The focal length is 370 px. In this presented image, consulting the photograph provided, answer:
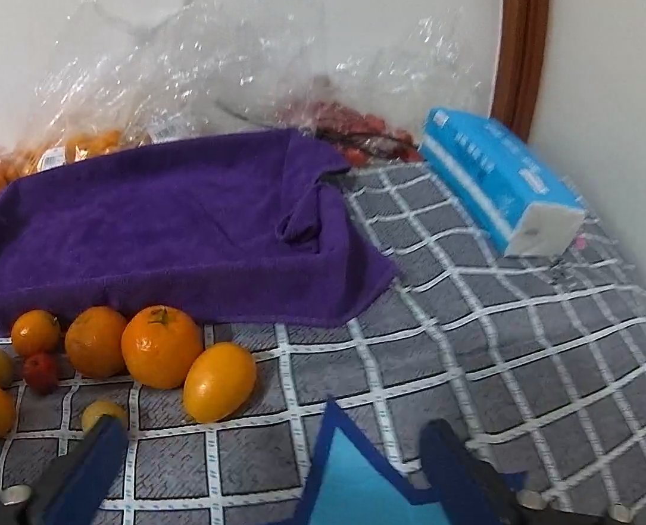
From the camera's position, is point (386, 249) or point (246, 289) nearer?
point (246, 289)

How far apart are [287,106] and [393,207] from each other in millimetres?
156

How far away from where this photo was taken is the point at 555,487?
13.2cm

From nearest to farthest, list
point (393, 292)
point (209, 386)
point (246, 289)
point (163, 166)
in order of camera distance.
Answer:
point (209, 386) < point (246, 289) < point (393, 292) < point (163, 166)

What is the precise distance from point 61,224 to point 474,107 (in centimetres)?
59.9

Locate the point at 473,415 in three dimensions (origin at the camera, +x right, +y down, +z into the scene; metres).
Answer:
(0.078, 0.073, 0.163)

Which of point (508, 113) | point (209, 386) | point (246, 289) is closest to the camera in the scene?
point (209, 386)

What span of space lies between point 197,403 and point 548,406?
7.45 inches

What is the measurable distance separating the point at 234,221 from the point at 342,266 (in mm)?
115

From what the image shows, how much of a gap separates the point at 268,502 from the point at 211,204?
0.783 feet

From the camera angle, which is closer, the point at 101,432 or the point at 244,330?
the point at 101,432

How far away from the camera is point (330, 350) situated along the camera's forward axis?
0.195 m

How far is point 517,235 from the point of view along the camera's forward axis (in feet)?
0.825

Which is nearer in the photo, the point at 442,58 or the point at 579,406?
the point at 579,406

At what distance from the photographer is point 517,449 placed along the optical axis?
150mm

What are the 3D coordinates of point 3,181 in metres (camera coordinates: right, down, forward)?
(-0.430, -0.136, 0.359)

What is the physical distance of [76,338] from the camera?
0.163 m

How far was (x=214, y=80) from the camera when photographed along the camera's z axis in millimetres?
327

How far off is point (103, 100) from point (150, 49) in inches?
3.30

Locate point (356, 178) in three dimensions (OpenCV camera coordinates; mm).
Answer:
(33, -79, 338)

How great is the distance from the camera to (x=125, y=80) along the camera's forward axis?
357mm

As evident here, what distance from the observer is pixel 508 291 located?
9.08 inches

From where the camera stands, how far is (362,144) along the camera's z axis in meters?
0.373
